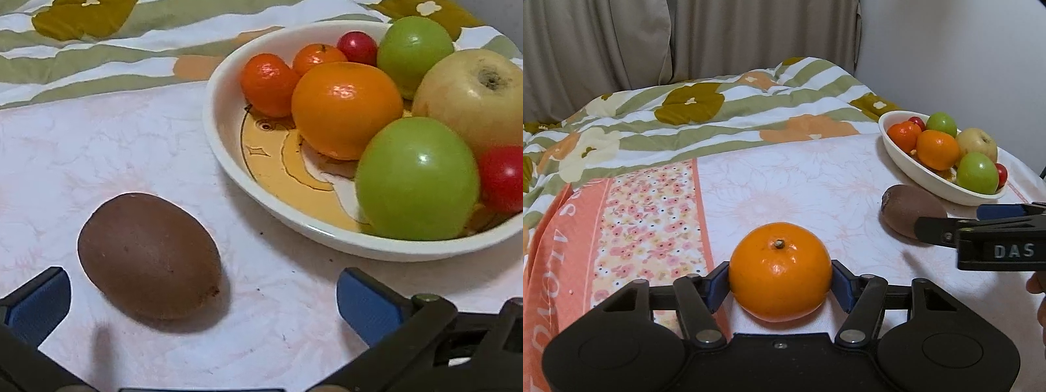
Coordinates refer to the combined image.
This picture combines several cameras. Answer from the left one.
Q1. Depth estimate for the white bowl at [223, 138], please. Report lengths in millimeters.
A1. 212 mm

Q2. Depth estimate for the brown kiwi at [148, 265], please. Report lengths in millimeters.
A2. 161 mm

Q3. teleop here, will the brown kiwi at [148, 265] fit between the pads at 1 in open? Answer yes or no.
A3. no

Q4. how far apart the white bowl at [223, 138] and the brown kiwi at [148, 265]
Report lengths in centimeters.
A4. 7.9 cm

